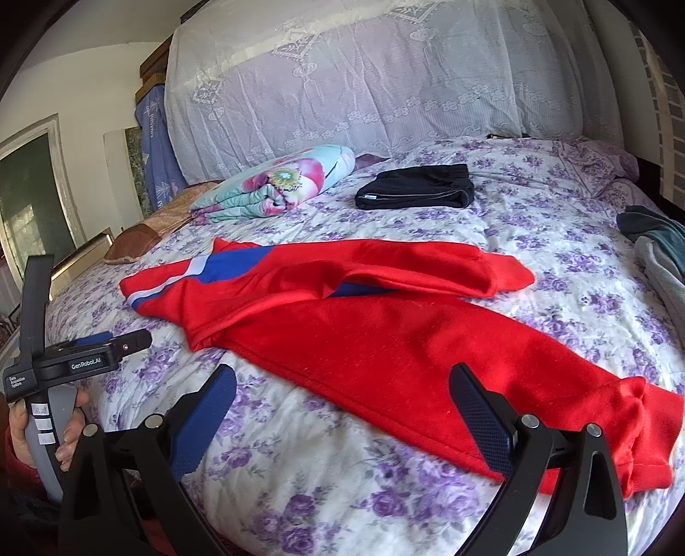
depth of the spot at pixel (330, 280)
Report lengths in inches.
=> 10.6 in
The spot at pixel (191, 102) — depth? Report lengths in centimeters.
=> 81.9 cm
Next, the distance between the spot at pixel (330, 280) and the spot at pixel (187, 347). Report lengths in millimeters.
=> 180 mm
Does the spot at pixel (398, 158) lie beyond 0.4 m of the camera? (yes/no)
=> yes
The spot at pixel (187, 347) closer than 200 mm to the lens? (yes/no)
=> no
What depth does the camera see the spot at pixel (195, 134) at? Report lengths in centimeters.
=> 92.3 cm
